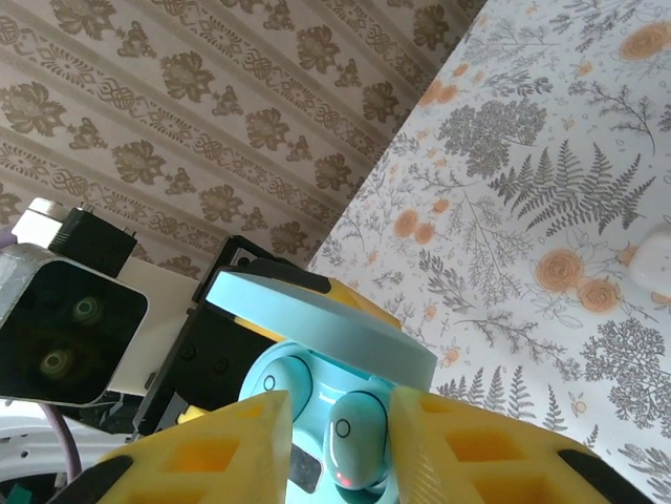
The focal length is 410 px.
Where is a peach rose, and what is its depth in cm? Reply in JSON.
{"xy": [560, 267], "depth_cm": 36.7}
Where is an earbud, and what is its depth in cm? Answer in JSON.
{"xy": [354, 440], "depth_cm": 9.1}
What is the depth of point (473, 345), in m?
0.40
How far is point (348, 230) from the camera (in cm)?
64.1
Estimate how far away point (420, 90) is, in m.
0.71
